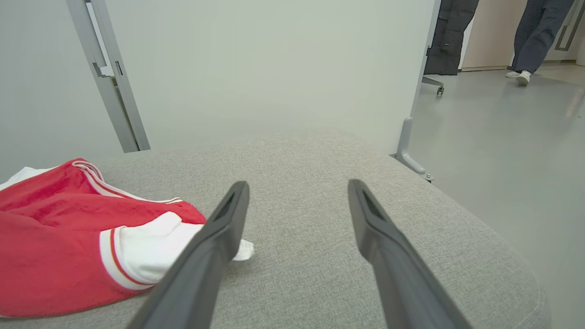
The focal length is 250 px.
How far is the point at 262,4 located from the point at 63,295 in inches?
29.30

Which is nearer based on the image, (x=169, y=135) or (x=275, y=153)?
(x=275, y=153)

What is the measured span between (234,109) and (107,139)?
1.255ft

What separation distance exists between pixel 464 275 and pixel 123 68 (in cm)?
82.9

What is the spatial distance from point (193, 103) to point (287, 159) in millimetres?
467

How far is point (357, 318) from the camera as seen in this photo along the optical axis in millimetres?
205

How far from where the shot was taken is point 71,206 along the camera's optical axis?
261 mm

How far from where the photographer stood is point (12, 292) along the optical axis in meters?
0.186

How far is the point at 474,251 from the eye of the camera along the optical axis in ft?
0.877

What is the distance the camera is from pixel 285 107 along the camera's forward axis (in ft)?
2.752

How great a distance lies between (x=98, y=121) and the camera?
2.232 ft

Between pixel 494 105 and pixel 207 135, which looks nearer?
pixel 207 135

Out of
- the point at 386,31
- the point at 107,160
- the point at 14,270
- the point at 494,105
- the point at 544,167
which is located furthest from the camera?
the point at 494,105

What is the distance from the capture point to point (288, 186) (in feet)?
1.155

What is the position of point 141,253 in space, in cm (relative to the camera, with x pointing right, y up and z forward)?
(-13.4, -7.9, 21.3)

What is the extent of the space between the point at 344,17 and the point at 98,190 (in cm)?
78.6

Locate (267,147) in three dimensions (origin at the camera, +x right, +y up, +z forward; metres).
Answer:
(-0.048, 0.032, 0.468)

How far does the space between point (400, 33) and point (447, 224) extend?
778mm

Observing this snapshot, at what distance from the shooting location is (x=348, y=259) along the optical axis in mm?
249

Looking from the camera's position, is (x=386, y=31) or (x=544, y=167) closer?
(x=386, y=31)

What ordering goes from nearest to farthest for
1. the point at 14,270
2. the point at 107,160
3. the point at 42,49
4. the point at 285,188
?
the point at 14,270
the point at 285,188
the point at 107,160
the point at 42,49

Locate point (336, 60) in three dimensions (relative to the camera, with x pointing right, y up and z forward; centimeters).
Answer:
(14.4, 34.3, 82.1)

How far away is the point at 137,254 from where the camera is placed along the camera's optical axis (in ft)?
0.692
